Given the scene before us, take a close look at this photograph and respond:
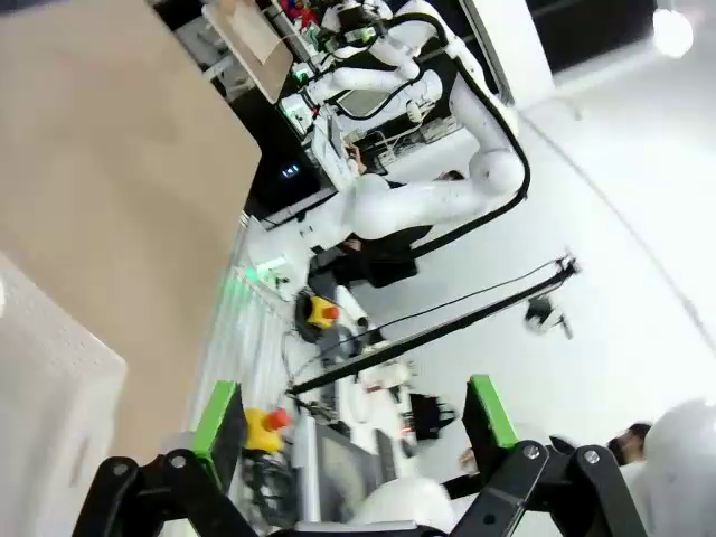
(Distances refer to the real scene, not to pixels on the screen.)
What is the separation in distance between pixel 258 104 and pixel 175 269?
1839 millimetres

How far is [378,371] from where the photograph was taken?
1.31 meters

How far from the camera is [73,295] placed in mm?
372

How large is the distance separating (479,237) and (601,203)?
1.20 meters

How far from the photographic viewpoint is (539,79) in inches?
185.91

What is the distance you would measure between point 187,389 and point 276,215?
6.240 ft

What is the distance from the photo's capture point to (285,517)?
0.70m

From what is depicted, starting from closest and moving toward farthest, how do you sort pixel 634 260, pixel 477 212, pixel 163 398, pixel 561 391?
pixel 163 398 < pixel 477 212 < pixel 561 391 < pixel 634 260

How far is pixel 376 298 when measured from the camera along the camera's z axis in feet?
12.36

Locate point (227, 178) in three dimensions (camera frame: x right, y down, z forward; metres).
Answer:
(-0.276, -0.209, 0.824)

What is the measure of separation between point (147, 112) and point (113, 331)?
17.14 inches

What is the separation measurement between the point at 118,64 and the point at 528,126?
4.78m

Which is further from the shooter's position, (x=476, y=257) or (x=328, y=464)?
(x=476, y=257)

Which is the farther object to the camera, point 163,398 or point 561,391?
point 561,391

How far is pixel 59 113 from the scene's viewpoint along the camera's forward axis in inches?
16.74

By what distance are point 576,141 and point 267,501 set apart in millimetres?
4448

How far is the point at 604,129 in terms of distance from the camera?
3.66m

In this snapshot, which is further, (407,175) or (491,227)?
(407,175)

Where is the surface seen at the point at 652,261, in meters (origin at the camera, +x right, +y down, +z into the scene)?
(2.272, -0.111, 2.520)

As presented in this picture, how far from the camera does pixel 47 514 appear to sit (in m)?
0.22

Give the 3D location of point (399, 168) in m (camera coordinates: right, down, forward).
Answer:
(0.560, -1.378, 5.060)

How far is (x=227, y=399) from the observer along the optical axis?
5.31 inches

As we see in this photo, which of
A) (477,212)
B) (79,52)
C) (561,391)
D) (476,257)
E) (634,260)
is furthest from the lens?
(476,257)
